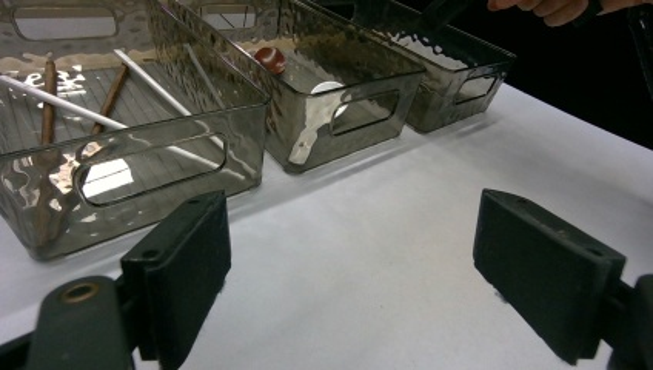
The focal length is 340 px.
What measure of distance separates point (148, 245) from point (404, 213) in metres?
0.231

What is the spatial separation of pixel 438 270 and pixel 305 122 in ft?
0.477

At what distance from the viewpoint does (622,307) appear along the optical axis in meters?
0.061

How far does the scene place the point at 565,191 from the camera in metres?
0.343

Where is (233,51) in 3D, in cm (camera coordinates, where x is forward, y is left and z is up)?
(28.7, 8.0, 11.5)

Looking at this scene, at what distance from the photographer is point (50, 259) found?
193mm

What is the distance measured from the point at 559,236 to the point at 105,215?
21.8 centimetres

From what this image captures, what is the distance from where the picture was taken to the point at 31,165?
0.154 m

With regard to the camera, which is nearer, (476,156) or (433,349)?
(433,349)

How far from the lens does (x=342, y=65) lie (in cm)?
42.3

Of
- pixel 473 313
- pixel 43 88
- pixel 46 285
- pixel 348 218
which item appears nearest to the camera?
pixel 46 285

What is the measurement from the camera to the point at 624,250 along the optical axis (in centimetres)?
28.8

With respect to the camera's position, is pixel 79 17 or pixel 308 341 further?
pixel 79 17

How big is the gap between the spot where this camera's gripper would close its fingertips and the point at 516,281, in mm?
51

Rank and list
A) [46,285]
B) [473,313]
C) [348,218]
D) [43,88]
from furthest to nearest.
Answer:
[43,88]
[348,218]
[473,313]
[46,285]

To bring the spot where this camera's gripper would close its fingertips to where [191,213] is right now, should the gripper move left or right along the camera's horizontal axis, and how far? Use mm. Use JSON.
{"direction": "left", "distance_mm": 43}

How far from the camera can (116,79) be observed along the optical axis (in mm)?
338

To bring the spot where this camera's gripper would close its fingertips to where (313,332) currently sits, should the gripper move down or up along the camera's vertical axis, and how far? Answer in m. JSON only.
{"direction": "down", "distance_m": 0.076}

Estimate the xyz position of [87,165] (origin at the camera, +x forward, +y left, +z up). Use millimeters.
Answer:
(171, 123, 10)

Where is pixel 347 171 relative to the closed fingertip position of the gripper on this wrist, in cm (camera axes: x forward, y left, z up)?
(19.1, -0.9, 2.0)

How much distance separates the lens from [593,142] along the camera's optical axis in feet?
1.453

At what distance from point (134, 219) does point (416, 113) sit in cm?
29.7

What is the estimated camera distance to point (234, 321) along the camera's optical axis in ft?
0.608

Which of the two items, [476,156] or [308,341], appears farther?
[476,156]

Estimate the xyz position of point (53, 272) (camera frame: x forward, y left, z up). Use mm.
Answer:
(188, 155, -49)

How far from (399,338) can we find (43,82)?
0.400 m

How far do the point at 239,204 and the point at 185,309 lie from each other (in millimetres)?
187
